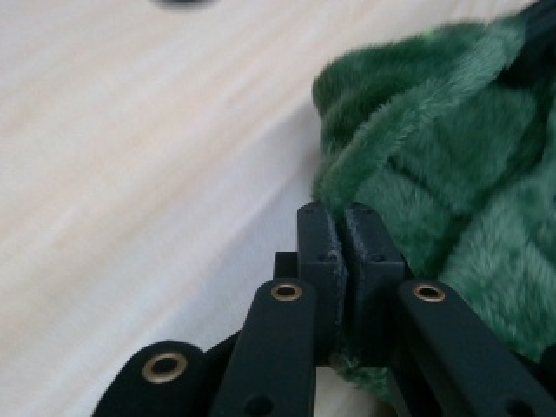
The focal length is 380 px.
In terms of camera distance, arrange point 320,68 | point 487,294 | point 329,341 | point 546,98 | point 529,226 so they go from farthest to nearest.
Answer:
point 320,68
point 546,98
point 529,226
point 487,294
point 329,341

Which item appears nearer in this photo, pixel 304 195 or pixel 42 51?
pixel 304 195

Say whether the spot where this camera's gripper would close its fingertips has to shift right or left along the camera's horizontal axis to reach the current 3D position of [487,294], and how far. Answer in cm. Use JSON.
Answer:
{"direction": "right", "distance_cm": 4.0}

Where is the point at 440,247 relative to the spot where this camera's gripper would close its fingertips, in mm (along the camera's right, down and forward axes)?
(38, 6, 11)

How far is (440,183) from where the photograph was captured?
5.19 inches

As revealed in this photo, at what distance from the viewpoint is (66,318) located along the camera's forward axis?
0.14 m

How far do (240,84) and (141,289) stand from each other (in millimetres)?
121

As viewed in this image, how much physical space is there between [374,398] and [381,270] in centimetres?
7.0

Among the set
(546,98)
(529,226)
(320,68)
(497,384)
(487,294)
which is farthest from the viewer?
(320,68)

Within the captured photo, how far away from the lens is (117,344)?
0.14m

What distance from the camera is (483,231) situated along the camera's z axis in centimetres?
11.3

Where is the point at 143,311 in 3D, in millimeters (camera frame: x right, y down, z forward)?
(-50, 39, 144)

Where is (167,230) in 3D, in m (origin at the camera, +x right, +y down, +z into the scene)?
(-0.046, 0.009, 0.162)

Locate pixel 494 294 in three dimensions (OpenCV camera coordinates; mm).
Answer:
(58, 23, 97)

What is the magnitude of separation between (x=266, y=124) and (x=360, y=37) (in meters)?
0.09

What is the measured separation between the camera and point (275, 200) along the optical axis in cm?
17.0

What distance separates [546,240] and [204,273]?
123 millimetres

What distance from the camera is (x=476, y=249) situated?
0.11 m

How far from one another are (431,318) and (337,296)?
0.069ft

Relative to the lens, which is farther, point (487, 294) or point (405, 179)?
point (405, 179)

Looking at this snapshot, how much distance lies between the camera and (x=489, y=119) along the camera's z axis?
142 millimetres

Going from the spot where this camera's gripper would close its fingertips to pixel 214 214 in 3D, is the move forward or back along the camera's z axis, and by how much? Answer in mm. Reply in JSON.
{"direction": "forward", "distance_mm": 53}

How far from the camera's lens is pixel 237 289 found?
0.15m

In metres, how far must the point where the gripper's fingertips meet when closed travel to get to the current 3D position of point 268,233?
0.05

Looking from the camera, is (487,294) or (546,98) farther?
(546,98)

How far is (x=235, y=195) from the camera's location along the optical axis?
0.563ft

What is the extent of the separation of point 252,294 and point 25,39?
8.19 inches
